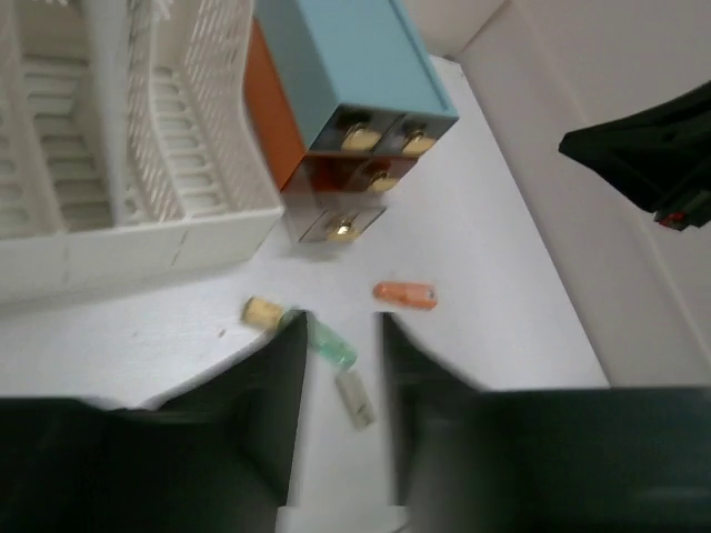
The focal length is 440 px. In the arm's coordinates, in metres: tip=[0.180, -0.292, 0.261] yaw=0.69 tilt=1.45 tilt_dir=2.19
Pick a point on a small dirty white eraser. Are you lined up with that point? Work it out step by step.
Small dirty white eraser: pixel (349, 383)
Spot straight below the gripper: (182, 438)
Gap right in the image ≈ 0.146 m
Gap up in the image ≈ 0.064 m
Image right, in the arm's axes = (cos(yaw), sin(yaw)) = (cos(0.69), sin(0.69)) = (0.771, 0.637)
Image up, in the arm's axes = (-sin(yaw), cos(yaw)) = (-0.637, 0.771)
Move = gap right * image right + gap up * image up = 0.146 * (0.771, 0.637) + 0.064 * (-0.637, 0.771) = (0.072, 0.142) m
Target = tip + move = (0.180, -0.292) + (0.072, 0.142) = (0.252, -0.150) m
Length of the move = sqrt(0.072^2 + 0.142^2) = 0.159 m
Lined up (within 0.02 m)? 0.159 >= 0.02, so no
